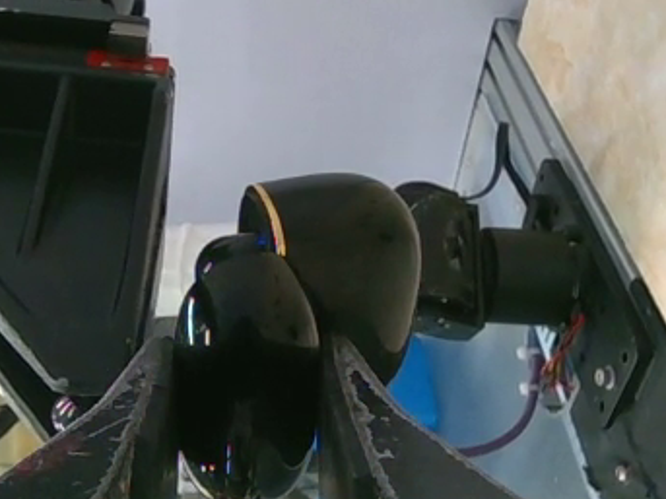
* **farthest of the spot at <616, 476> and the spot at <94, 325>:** The spot at <616, 476>
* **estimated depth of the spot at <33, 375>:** 16.7 cm
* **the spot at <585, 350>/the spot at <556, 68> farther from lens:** The spot at <556, 68>
